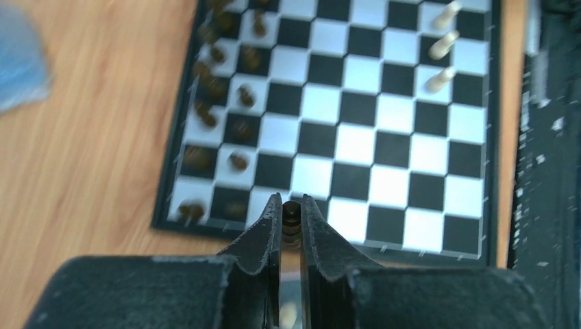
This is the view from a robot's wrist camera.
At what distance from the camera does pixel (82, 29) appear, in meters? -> 0.318 meters.
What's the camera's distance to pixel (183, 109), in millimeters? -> 284 millimeters.
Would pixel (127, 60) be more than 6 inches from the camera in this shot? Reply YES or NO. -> YES.
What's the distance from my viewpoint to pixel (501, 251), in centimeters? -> 28.9 centimeters.
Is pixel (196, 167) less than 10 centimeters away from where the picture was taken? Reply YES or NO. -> NO.
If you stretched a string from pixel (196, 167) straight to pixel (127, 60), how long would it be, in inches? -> 5.9 inches.
